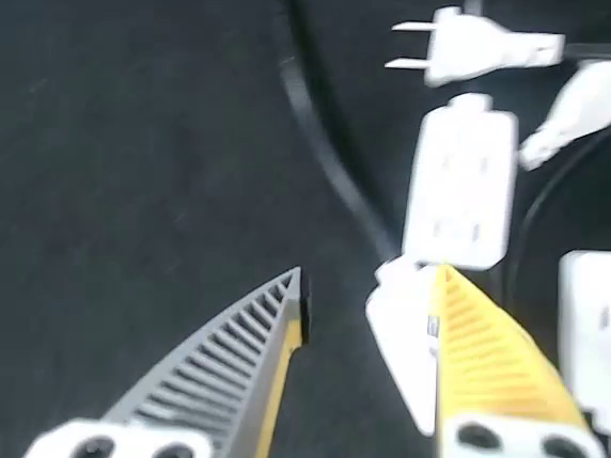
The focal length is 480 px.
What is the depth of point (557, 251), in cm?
17.6
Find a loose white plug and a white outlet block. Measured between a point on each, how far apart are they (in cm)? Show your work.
Loose white plug: at (471, 48), depth: about 16.8 cm
White outlet block: at (461, 186), depth: about 16.2 cm
Gap in the image plane: about 4.8 cm
Depth gap = 16.8 - 16.2 = 0.6 cm
Total distance = sqrt(gap in the image plane^2 + depth gap^2) = sqrt(4.8^2 + 0.6^2) = 4.8 cm
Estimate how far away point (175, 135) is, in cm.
19.2
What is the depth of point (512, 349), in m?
0.093
